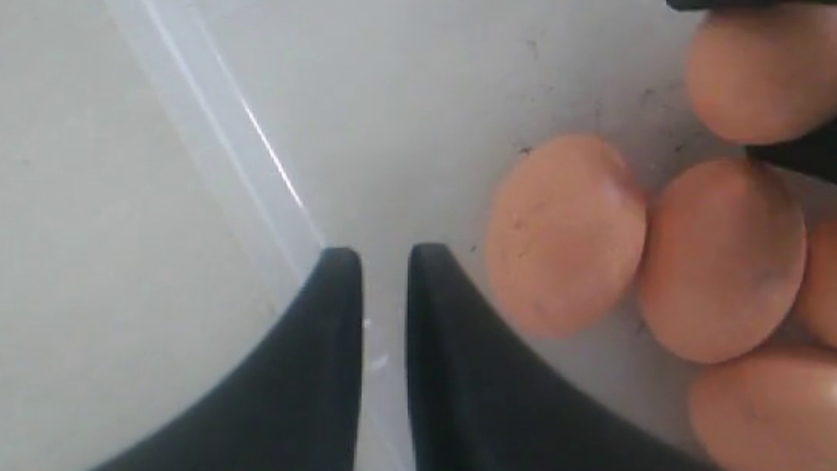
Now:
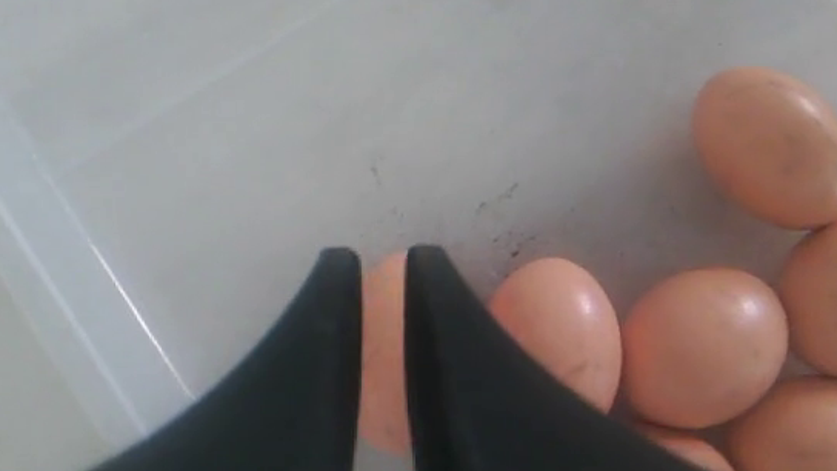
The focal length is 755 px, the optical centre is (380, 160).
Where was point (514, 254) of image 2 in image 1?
[678, 148]
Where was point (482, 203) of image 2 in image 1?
[648, 91]
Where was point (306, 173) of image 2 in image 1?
[459, 41]
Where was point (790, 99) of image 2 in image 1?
out of view
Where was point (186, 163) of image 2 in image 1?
[336, 20]
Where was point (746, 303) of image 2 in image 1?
out of view
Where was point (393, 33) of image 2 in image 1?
out of view
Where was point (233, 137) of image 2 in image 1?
out of view
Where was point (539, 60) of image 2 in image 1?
out of view
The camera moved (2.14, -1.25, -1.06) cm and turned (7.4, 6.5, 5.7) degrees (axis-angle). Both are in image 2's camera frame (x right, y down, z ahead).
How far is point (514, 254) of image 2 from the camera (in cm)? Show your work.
Same point in image 1: (678, 148)
Lens distortion: small
Without the rotation = (678, 148) rotated by (-7.4, -6.5, -5.7) degrees = (586, 220)
Shift in x = 586 - 514 = 72 px
Pixels from centre = 586 - 380 = 206 px
Depth = (focal length × move right - pixels from centre × move ahead) / shift = (755 × 2.14 - 206 × (-1.06)) / 72 = (1615.7 - (-218.36)) / 72 = 1834.06 / 72 = 25.5 cm
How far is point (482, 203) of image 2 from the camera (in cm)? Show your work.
Same point in image 1: (648, 91)
Lens distortion: small
Without the rotation = (648, 91) rotated by (-7.4, -6.5, -5.7) degrees = (551, 168)
Shift in x = 551 - 482 = 69 px
Pixels from centre = 551 - 380 = 171 px
Depth = (focal length × move right - pixels from centre × move ahead) / shift = (755 × 2.14 - 171 × (-1.06)) / 69 = (1615.7 - (-181.26)) / 69 = 1796.96 / 69 = 26.0 cm
